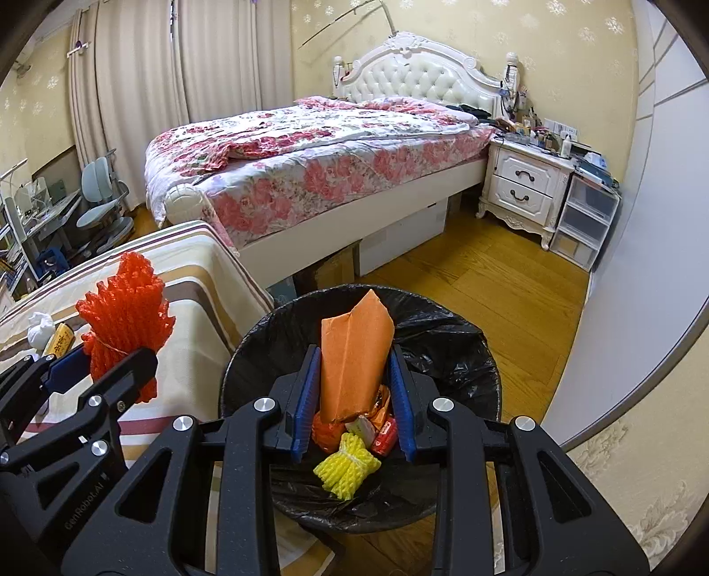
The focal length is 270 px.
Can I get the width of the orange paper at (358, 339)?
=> 2.7 centimeters
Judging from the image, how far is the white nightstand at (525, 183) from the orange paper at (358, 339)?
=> 163.7 centimeters
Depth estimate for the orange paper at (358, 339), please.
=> 11.1 centimeters
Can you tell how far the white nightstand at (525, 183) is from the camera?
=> 127.1 centimeters
